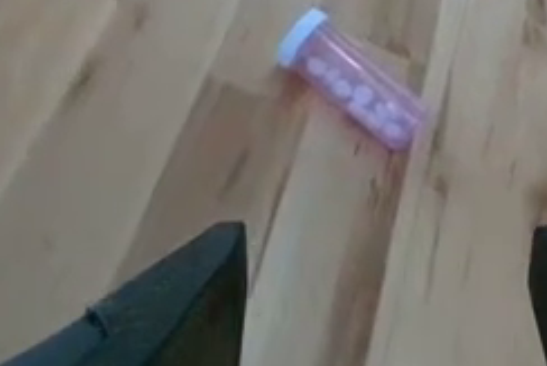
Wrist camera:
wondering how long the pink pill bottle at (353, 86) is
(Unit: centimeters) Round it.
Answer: Approximately 6 cm.
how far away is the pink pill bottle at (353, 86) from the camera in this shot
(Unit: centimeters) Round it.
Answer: 30 cm from the camera.
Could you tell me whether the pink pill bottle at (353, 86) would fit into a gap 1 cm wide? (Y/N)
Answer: N.
